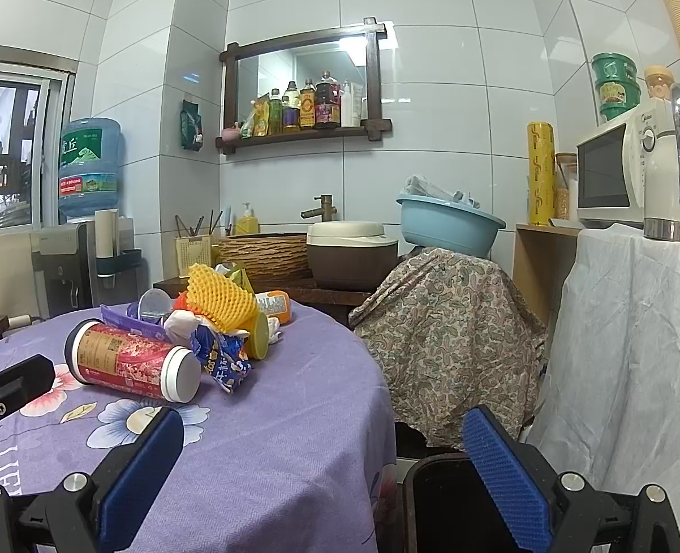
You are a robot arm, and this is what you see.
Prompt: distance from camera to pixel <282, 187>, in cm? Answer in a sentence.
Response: The scene depth at pixel <282, 187> is 144.2 centimetres.

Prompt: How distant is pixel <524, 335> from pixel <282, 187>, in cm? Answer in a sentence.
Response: Pixel <282, 187> and pixel <524, 335> are 109.3 centimetres apart.

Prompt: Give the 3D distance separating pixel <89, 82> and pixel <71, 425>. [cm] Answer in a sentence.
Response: The actual distance between pixel <89, 82> and pixel <71, 425> is close to 166.2 centimetres.

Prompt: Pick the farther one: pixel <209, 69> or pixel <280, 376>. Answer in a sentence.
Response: As for pixel <209, 69> and pixel <280, 376>, the farther away is pixel <209, 69>.

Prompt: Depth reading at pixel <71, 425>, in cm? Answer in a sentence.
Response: Relative to the camera, pixel <71, 425> sits at a depth of 26.9 centimetres.

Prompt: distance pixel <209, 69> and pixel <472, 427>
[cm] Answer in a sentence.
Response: From pixel <209, 69> to pixel <472, 427> it is 171.0 centimetres.

